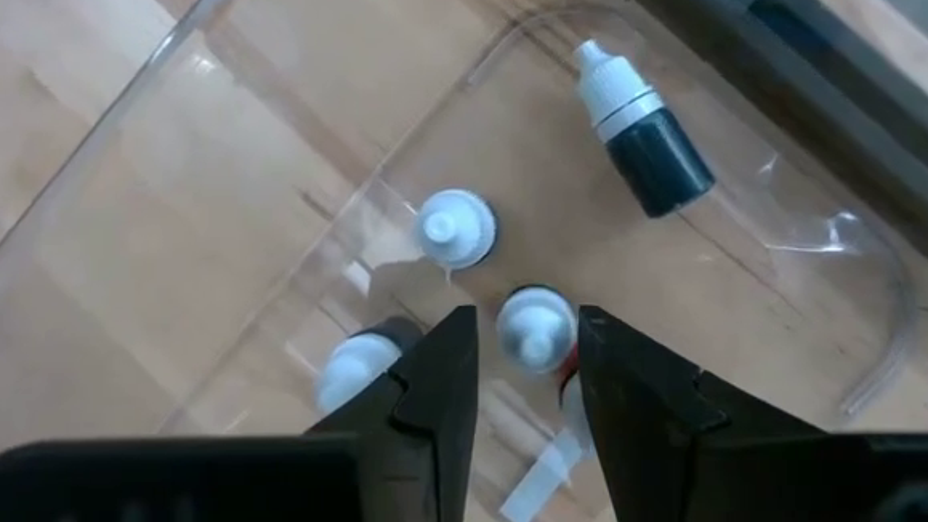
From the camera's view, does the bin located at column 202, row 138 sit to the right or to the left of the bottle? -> left
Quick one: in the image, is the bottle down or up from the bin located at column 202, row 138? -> down
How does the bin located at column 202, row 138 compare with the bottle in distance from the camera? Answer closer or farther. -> farther
